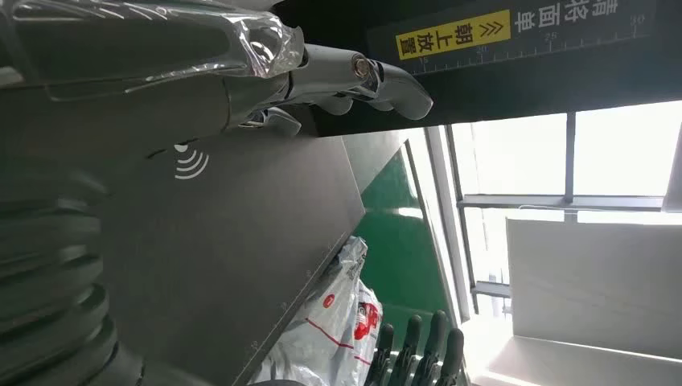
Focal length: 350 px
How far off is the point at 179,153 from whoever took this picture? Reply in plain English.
The point at 179,153 has a depth from the camera of 25.7 centimeters.
